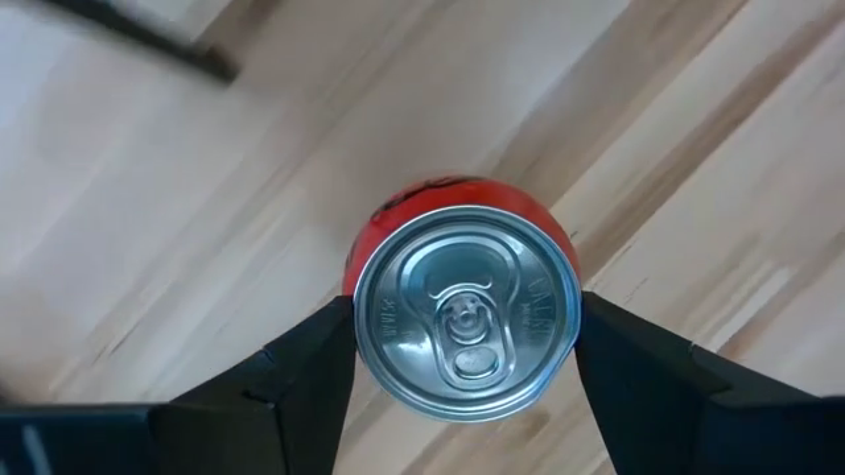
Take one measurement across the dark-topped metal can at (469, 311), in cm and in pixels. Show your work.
Actual size ≈ 6.0 cm
Endpoints: (434, 179), (498, 417)
Size in pixels = sqrt((498 - 434)^2 + (417 - 179)^2) = 246 px
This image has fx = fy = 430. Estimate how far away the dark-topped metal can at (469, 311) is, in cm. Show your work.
Distance from the camera = focal length * actual size / size in pixels = 430 * 6.0 / 246 = 10.5 cm
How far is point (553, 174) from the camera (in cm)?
21.6
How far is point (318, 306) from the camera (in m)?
0.22
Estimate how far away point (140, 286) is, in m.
0.21
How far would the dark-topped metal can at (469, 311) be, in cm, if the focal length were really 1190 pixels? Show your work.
Distance from the camera = focal length * actual size / size in pixels = 1190 * 6.0 / 246 = 29.0 cm
